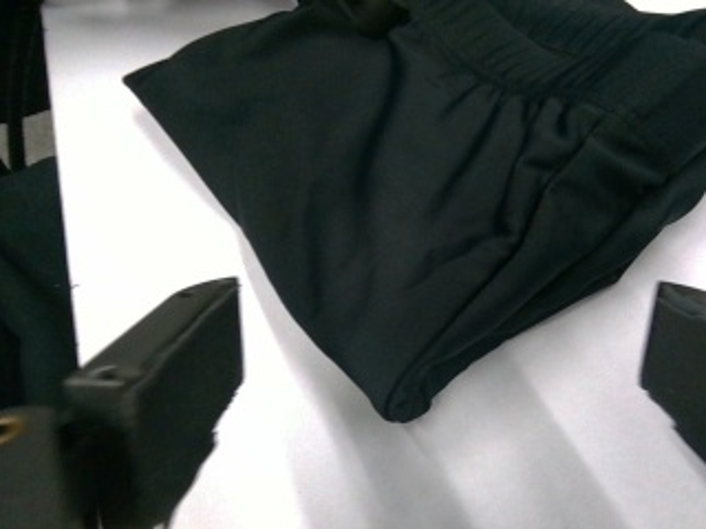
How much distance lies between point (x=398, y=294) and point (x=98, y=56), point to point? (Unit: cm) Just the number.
24.5
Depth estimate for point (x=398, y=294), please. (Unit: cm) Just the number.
12.7
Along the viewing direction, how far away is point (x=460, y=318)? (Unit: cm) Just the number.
11.9
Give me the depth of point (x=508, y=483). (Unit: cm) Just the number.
11.8
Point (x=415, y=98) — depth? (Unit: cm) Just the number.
18.1
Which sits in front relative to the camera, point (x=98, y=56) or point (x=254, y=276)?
point (x=254, y=276)
